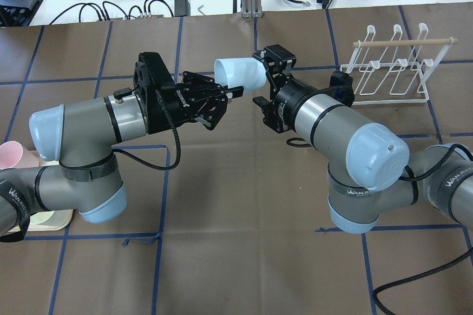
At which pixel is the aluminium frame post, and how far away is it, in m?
(251, 8), 1.037 m
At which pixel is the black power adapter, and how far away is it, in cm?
(182, 9), 118.9 cm
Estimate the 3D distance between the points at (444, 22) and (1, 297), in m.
1.431
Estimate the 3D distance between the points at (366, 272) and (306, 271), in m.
0.134
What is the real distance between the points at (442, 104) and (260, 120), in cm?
50.6
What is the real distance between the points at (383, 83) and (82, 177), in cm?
79.7
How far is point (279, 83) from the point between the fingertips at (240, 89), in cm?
9.0
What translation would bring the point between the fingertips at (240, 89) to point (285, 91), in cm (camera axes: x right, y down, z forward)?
7.4, 1.9, -9.4
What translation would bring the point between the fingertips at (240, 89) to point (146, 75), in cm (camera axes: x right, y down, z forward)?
-13.0, 0.5, -14.0
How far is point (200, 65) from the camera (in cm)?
99.8
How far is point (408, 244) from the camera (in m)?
0.756
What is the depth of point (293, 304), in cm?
71.6
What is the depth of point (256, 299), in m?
0.723
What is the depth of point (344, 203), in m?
0.468
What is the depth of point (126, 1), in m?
1.244
